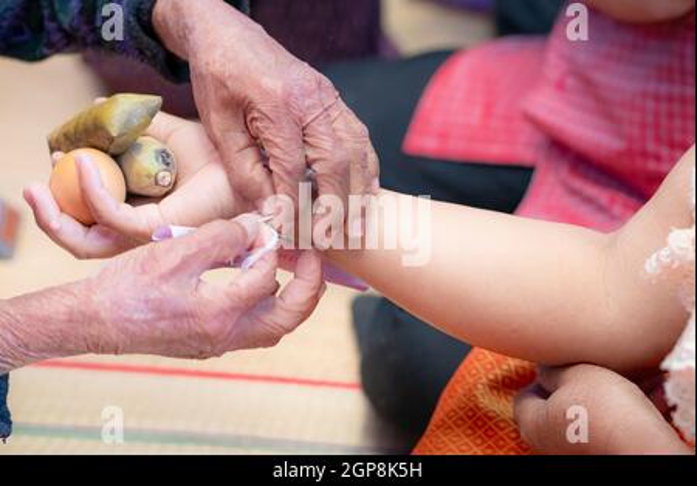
the small banana at pixel (107, 124) width = 3.5 cm.
approx. length of the small banana at pixel (107, 124) = 8.0 cm.
